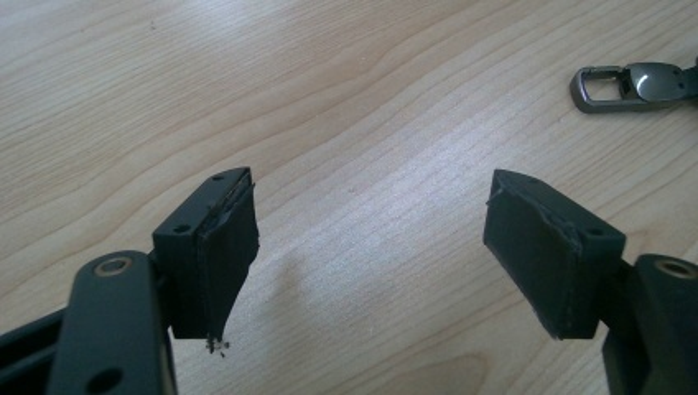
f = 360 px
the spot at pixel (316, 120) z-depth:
6.1 in.
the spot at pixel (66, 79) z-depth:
6.5 in.
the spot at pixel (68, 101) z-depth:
6.3 in.
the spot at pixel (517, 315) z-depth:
4.7 in.
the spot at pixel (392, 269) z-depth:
5.0 in.
